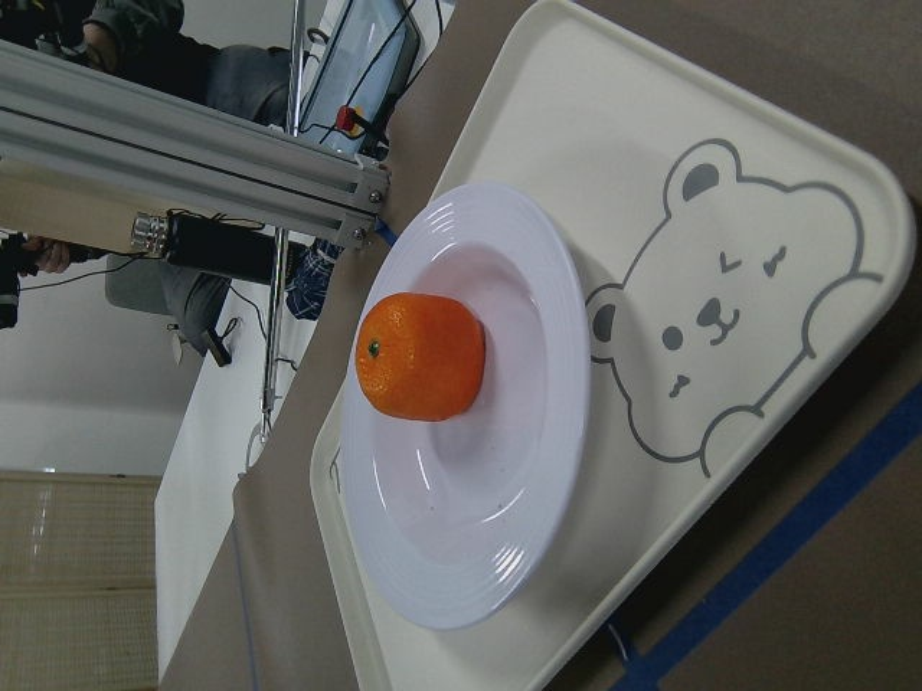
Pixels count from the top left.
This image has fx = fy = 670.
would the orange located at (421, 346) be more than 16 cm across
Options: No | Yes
No
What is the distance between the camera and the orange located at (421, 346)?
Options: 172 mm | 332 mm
332 mm
